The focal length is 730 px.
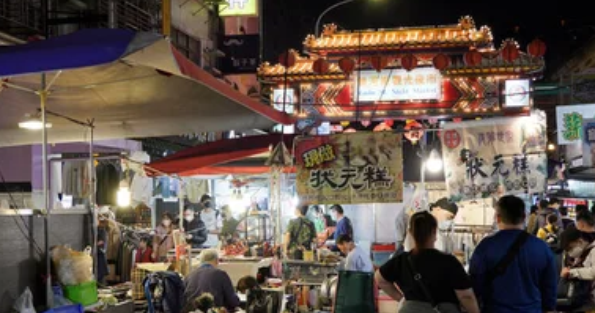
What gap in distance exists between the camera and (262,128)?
31.7ft

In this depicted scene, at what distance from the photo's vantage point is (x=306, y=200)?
1108cm

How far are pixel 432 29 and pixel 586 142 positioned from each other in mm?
9378

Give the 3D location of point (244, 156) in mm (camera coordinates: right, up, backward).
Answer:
(-829, -2, -11396)

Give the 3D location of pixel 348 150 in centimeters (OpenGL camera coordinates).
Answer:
(77, 9, -1110)

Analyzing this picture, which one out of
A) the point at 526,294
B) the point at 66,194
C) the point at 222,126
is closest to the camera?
the point at 526,294

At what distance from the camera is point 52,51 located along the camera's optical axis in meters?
5.61

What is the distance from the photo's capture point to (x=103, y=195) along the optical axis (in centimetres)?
1217

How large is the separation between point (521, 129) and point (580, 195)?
86.1 ft

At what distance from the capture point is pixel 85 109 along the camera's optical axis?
8884mm

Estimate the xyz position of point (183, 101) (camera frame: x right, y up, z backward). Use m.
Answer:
(-1.33, 0.64, -8.45)

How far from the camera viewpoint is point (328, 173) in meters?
11.1

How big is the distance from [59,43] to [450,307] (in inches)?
147

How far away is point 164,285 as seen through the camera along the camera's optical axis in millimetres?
8356

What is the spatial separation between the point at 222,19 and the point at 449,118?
12473mm

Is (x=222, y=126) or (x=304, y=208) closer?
(x=222, y=126)

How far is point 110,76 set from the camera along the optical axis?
23.6 feet

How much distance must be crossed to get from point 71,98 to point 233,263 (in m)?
5.26

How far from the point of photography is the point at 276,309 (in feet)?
26.7

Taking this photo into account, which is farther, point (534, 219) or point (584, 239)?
point (534, 219)

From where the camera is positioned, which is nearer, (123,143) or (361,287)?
(361,287)

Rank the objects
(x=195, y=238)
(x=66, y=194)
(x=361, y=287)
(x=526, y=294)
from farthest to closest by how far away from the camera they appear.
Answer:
1. (x=195, y=238)
2. (x=66, y=194)
3. (x=361, y=287)
4. (x=526, y=294)

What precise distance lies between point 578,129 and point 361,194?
12.1 meters
